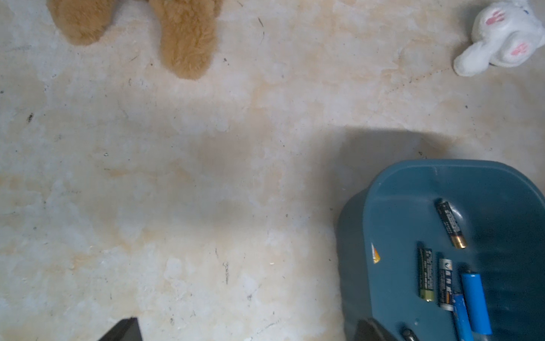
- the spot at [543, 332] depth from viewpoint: 208 mm
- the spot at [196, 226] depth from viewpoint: 214 mm
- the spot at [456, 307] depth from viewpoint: 235 mm
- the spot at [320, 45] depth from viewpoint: 297 mm
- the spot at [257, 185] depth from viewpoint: 235 mm
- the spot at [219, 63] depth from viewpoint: 263 mm
